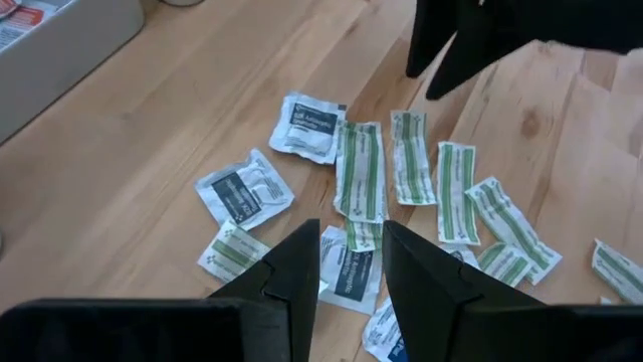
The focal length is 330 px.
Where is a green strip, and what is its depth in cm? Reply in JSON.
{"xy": [239, 259], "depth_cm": 21.7}
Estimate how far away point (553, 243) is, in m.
0.267
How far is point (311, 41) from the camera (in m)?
0.293
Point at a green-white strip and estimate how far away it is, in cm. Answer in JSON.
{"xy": [456, 156], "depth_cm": 27.8}
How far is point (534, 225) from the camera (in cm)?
27.0
